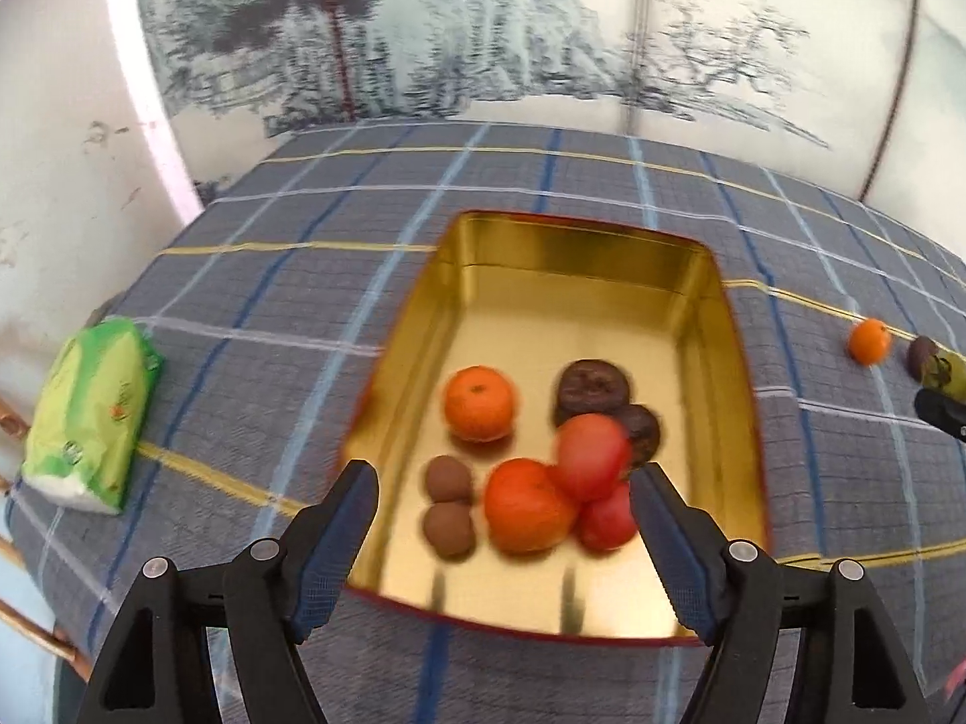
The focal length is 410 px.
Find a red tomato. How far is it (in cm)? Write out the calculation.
Position in the image: (590, 455)
Edges: (589, 503), (595, 413)
Apparent size = √((595 − 589)² + (503 − 413)²) = 90 px
Physical size ≈ 3.7 cm
Depth = focal length × physical size / apparent size = 410 × 3.7 / 90 = 16.9 cm
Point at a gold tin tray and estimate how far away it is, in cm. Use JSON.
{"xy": [567, 264], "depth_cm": 28.6}
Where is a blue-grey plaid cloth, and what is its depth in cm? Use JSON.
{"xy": [285, 331], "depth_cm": 26.5}
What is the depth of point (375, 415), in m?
0.183
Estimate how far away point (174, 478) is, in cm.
18.7
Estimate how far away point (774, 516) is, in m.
0.168
